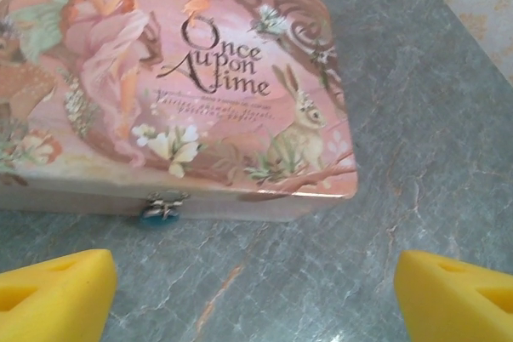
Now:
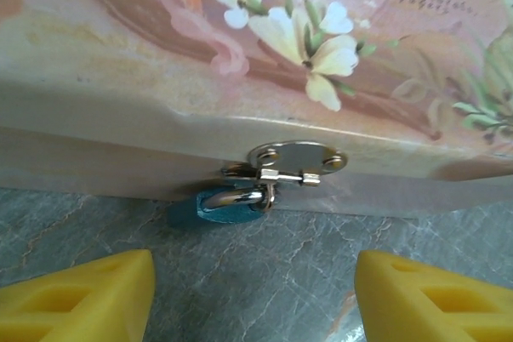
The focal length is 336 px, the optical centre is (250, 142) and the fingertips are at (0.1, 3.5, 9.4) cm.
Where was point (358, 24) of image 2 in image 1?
[201, 135]
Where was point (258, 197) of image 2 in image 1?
[161, 212]
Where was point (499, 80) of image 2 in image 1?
[276, 153]
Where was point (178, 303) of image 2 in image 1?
[132, 270]
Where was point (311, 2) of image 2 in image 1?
[178, 128]
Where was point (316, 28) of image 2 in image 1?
[179, 140]
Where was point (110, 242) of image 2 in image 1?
[95, 239]
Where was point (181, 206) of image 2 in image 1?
[135, 217]
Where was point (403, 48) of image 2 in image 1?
[223, 144]
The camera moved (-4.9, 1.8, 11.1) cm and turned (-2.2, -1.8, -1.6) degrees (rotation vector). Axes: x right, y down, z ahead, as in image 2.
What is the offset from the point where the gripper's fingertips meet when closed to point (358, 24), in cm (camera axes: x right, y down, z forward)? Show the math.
In image 1: (201, 135)
Lens distortion: small
Corrected for the turn = (201, 135) rotated by (2.2, 1.8, 1.6) degrees = (212, 121)
Parallax in x = 212 - 358 = -146 px
Pixels from centre = 212 - 250 = -38 px
Depth = (focal length * move right - pixels from centre * move ahead) / parallax = (336 * (-4.9) - (-38) * 11.1) / (-146) = (-1646.4 - (-421.8)) / (-146) = -1224.6 / (-146) = 8.4 cm
Right of the camera = (x - centre x) * depth / focal length = (358 - 250) * 8.4 / 336 = 2.7 cm
Down from the camera = (y - centre y) * depth / focal length = (24 - 142) * 8.4 / 336 = -3.0 cm
From the fingertips = (right, down, depth) - fingertips = (2.7, -3.0, 8.4) - (0.1, 3.5, 9.4) = (2.6, -6.5, -1.0) cm
Between the fingers? no
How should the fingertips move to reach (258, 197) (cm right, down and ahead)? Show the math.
In image 1: (161, 212)
Lens distortion: small
Corrected for the turn = (161, 212) rotated by (2.2, 1.8, 1.6) degrees = (171, 196)
Parallax in x = 171 - 258 = -87 px
Pixels from centre = 171 - 250 = -79 px
Depth = (focal length * move right - pixels from centre * move ahead) / parallax = (336 * (-4.9) - (-79) * 11.1) / (-87) = (-1646.4 - (-876.9)) / (-87) = -769.5 / (-87) = 8.8 cm
Right of the camera = (x - centre x) * depth / focal length = (258 - 250) * 8.8 / 336 = 0.2 cm
Down from the camera = (y - centre y) * depth / focal length = (197 - 142) * 8.8 / 336 = 1.4 cm
From the fingertips = (right, down, depth) - fingertips = (0.2, 1.4, 8.8) - (0.1, 3.5, 9.4) = (0.1, -2.1, -0.6) cm
Between the fingers? no
